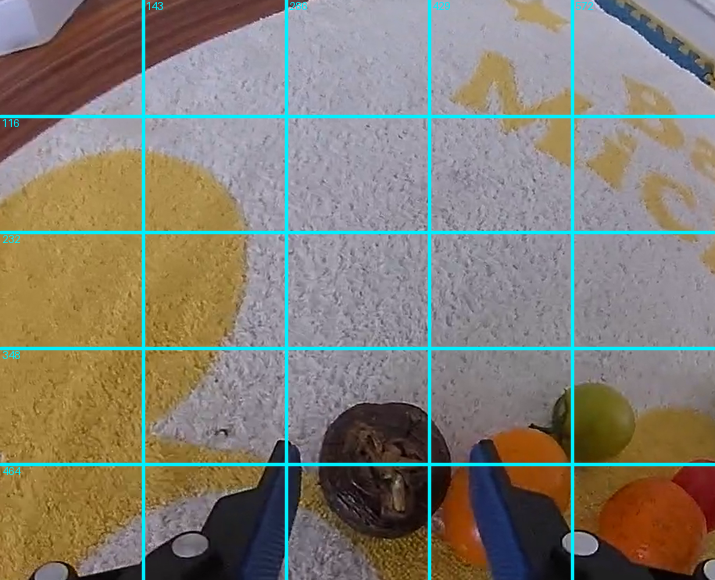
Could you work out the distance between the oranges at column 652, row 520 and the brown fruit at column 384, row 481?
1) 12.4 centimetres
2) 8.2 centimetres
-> 2)
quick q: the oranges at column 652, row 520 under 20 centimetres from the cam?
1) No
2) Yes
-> 2)
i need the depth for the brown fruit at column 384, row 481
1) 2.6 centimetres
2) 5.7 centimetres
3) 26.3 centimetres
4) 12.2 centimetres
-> 4)
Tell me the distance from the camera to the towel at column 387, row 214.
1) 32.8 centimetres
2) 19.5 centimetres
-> 2)
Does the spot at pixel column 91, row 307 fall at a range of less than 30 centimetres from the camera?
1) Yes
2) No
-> 1)
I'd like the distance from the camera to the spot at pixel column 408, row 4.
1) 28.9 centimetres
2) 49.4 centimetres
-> 1)
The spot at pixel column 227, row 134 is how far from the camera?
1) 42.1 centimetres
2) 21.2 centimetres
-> 2)
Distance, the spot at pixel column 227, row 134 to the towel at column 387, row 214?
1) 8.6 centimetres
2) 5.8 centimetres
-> 1)
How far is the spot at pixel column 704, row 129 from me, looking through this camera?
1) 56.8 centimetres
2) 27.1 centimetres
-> 2)
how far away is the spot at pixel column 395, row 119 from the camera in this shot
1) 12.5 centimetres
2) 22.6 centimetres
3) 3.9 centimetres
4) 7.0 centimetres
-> 2)
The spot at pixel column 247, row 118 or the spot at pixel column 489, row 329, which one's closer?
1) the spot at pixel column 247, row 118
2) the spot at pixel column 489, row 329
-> 2)
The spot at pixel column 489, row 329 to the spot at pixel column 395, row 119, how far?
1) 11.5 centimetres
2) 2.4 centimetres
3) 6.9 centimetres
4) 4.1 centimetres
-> 1)
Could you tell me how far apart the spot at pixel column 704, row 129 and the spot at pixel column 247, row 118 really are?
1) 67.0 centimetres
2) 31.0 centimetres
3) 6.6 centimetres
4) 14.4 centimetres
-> 2)
